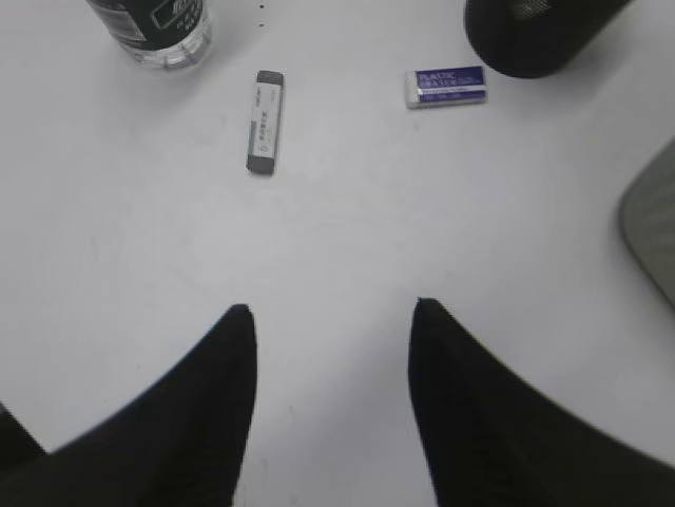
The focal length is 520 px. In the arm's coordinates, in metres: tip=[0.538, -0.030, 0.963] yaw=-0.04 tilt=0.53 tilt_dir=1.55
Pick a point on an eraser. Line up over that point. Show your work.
Eraser: at (441, 87)
Going straight down, the gripper lands at: (332, 308)
Error right in the image ≈ 0.067 m
Error up in the image ≈ 0.132 m
Image right, in the arm's axes = (cos(yaw), sin(yaw)) = (cos(-0.04), sin(-0.04)) = (0.999, -0.040)
Image up, in the arm's axes = (-sin(yaw), cos(yaw)) = (0.040, 0.999)
Move = error right × image right + error up × image up = 0.067 × (0.999, -0.040) + 0.132 × (0.040, 0.999) = (0.072, 0.129) m
Target = tip + move = (0.538, -0.030) + (0.072, 0.129) = (0.610, 0.099) m
Distance to move = √(0.072² + 0.129²) = 0.148 m
Lined up to begin with (within 0.02 m)? 0.148 ≥ 0.02, so no
